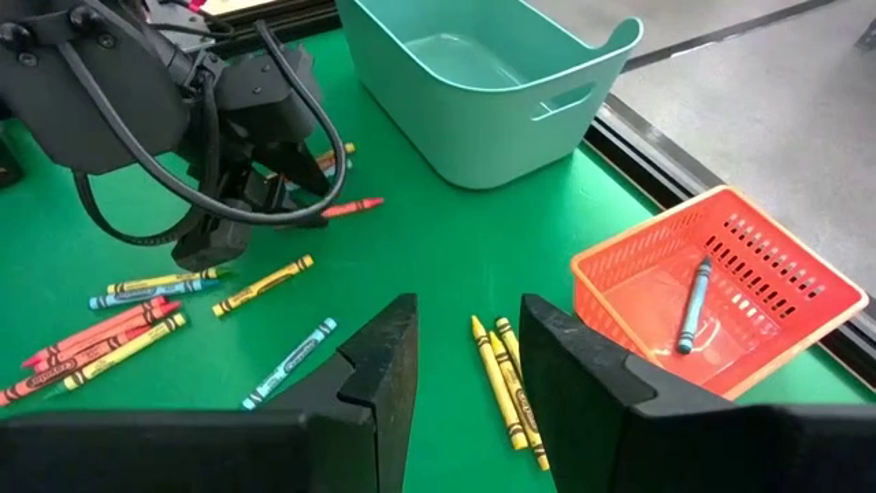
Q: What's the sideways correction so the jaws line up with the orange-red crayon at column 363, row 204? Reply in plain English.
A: It's 7cm left.
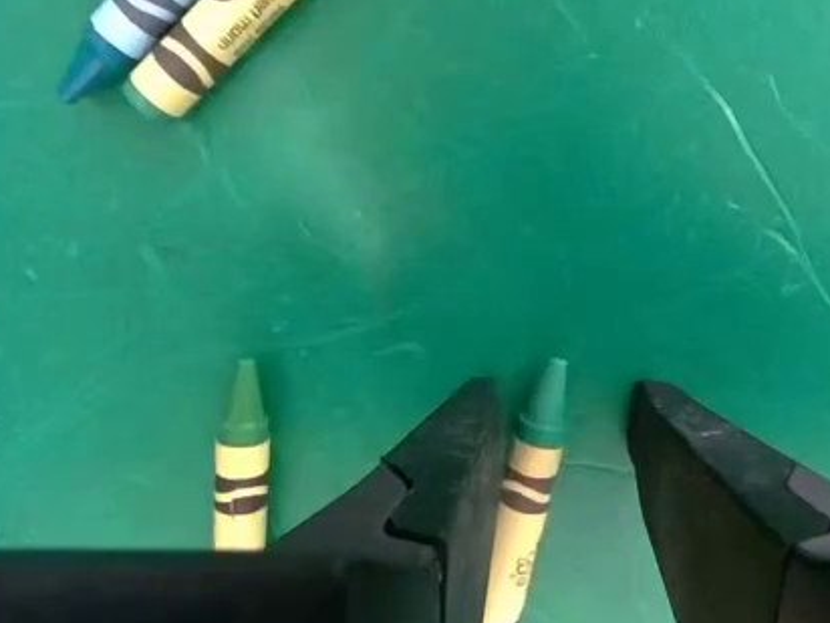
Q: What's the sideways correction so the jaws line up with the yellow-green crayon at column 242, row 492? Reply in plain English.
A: It's 5cm left.
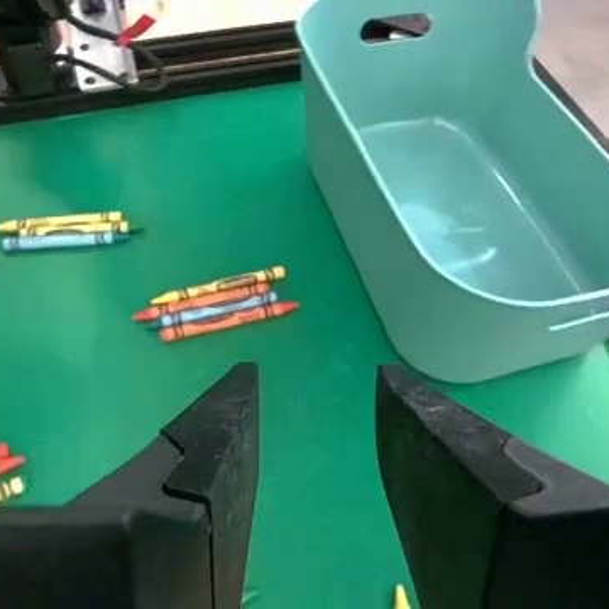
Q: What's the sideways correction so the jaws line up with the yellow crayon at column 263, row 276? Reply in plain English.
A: It's 2cm left.
